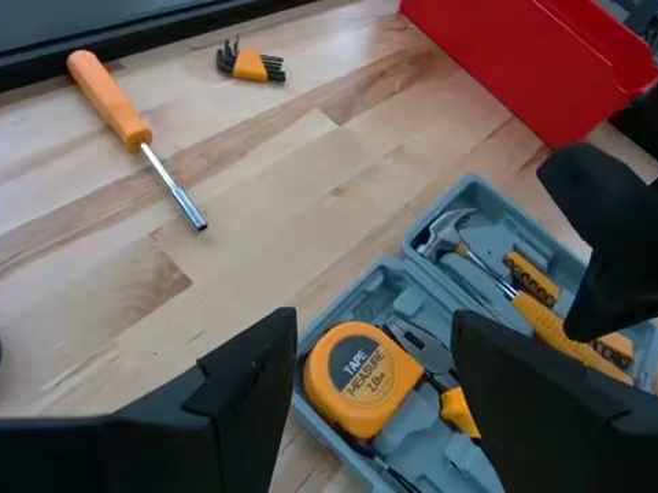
I'm trying to tell which is farther from the camera, the hammer at (450, 236) or the tape measure at (359, 373). The hammer.
I want to know how far the tape measure at (359, 373) is from the hammer at (450, 236). Roughly is fine. 139 mm.
Could you work out the distance between the spot at (221, 356) and the spot at (22, 55)? Roughly is fine. 346 mm.
Find which of the spot at (221, 356) and the spot at (337, 77) lies farther from the camera. The spot at (337, 77).
Give me the range from the camera to the spot at (222, 264). Roughly is fine. 293 mm.
Could you figure out which of the spot at (325, 452) and the spot at (22, 55) is farther away? The spot at (22, 55).
Estimate depth: the spot at (285, 191). Roughly is fine. 341 mm.
How far off is the spot at (18, 240) from whoever took this picture? Roughly is fine. 264 mm.
